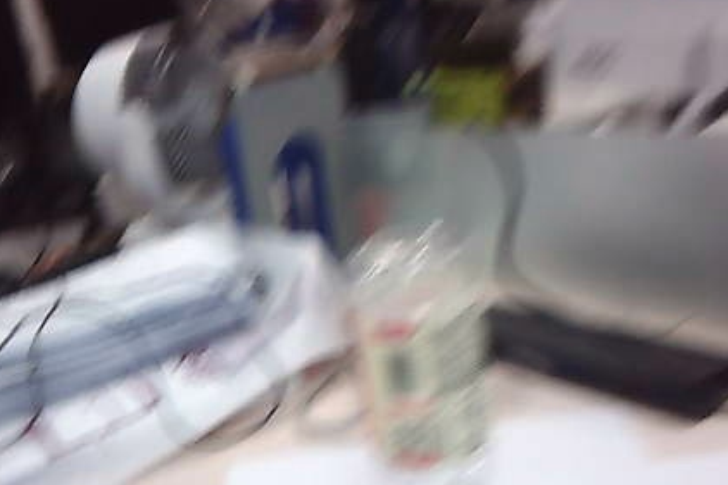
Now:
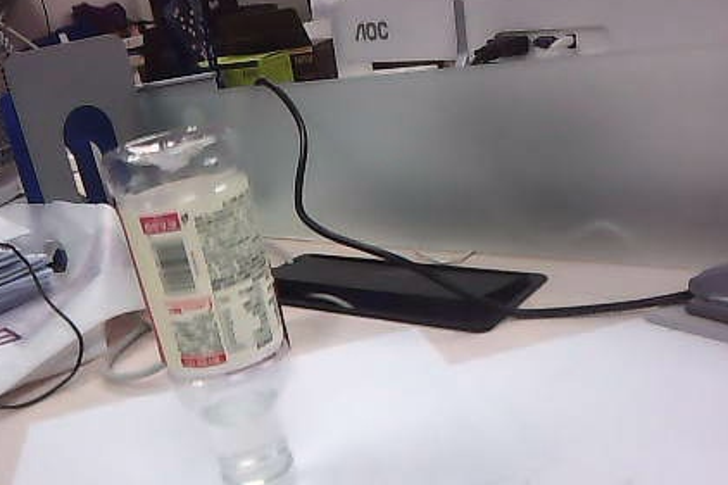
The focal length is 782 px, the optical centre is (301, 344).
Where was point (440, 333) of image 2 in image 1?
[647, 416]
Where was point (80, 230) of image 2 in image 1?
[284, 261]
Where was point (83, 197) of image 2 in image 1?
[288, 223]
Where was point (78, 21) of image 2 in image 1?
[281, 7]
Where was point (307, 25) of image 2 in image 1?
[523, 43]
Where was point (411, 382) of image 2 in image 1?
[614, 476]
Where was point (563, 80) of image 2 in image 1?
out of view
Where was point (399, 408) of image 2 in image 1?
out of view
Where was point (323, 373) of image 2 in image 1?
[518, 450]
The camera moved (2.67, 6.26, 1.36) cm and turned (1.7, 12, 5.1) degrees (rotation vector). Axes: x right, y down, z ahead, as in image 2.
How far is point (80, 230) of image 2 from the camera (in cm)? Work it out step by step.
Match in image 1: (284, 261)
Lens distortion: small
Corrected for the turn = (284, 261) rotated by (-1.7, -12, -5.1) degrees = (111, 292)
Disparity in y = 292 - 230 = 62 px
Pixels from centre = 292 - 344 = -52 px
Depth = (focal length * move down - pixels from centre * move ahead) / disparity = (782 * 6.26 - (-52) * 1.36) / 62 = (4895.32 - (-70.72)) / 62 = 4966.04 / 62 = 80.1 cm
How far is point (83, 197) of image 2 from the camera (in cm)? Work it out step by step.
Match in image 1: (288, 223)
Lens distortion: small
Corrected for the turn = (288, 223) rotated by (-1.7, -12, -5.1) degrees = (112, 253)
Disparity in y = 253 - 197 = 56 px
Pixels from centre = 253 - 344 = -91 px
Depth = (focal length * move down - pixels from centre * move ahead) / disparity = (782 * 6.26 - (-91) * 1.36) / 56 = (4895.32 - (-123.76)) / 56 = 5019.08 / 56 = 89.6 cm
